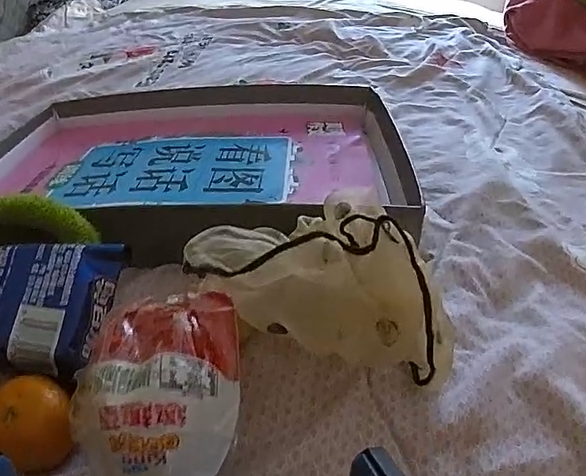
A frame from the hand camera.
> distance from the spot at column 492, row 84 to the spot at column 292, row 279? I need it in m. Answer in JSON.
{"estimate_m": 0.534}
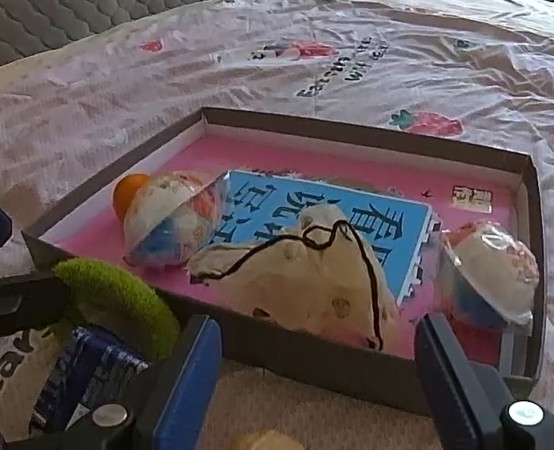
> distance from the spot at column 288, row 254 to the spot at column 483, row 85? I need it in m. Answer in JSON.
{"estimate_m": 0.481}
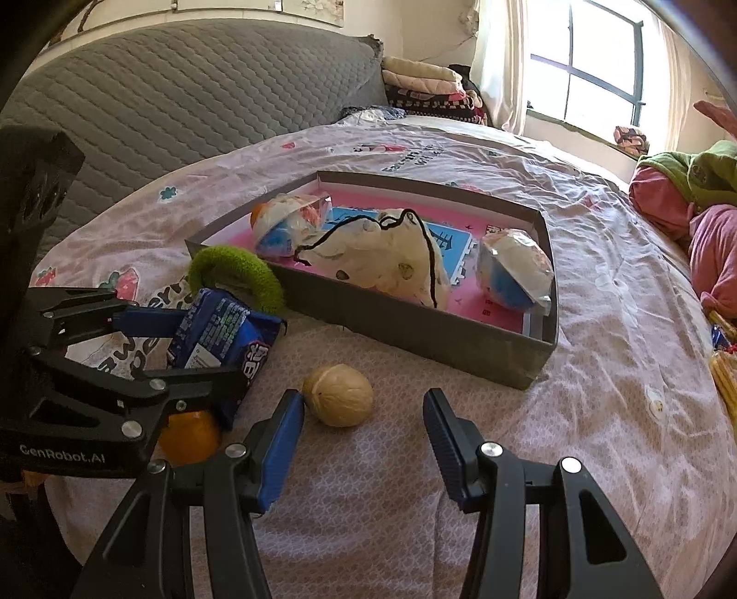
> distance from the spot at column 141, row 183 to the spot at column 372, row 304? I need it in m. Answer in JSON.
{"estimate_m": 0.770}
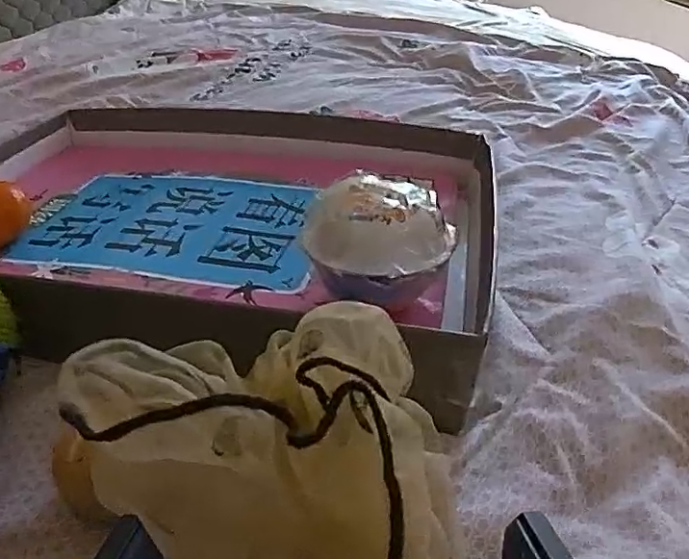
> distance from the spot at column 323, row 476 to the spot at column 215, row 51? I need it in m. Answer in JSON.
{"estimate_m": 0.647}
